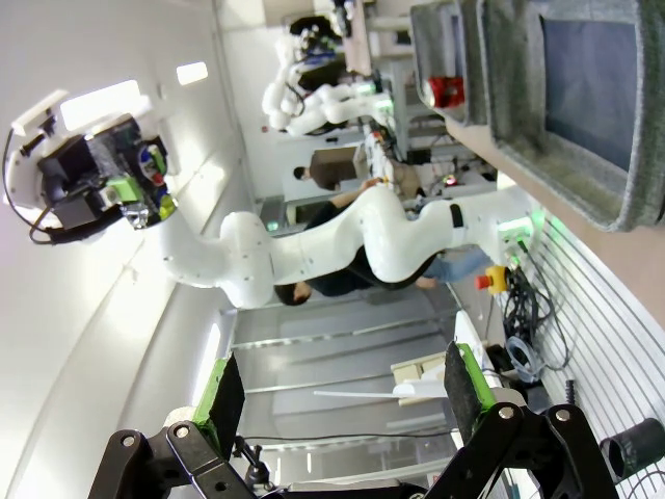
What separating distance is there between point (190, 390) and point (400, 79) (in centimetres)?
278.2

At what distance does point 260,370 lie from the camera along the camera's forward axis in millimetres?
3606

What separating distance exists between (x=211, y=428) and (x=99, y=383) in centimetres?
227.6

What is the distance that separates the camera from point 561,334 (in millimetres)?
705

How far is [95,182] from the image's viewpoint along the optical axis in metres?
0.333

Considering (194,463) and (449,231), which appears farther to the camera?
(449,231)

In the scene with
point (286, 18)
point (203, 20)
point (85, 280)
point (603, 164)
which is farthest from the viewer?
point (286, 18)

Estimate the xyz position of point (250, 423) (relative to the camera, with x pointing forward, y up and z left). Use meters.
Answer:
(3.252, -1.507, 0.712)

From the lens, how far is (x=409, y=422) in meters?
3.149

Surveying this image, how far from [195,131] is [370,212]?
3657 mm

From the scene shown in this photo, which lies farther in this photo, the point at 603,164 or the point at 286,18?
the point at 286,18

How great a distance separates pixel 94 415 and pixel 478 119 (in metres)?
2.256

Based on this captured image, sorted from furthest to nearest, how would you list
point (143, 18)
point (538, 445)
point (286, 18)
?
point (286, 18) → point (143, 18) → point (538, 445)

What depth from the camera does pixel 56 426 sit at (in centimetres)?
144.6

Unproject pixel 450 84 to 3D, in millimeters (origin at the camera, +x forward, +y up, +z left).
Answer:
(567, 291, -203)

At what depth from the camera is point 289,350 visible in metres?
3.758

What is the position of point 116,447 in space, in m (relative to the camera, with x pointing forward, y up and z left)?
(0.092, -0.056, 0.063)

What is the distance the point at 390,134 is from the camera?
228.1 centimetres

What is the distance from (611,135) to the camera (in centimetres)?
31.4

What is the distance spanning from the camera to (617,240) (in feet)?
1.123

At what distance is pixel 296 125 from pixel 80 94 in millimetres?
1463

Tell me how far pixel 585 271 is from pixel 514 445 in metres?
0.677

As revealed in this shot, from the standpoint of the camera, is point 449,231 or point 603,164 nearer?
point 603,164
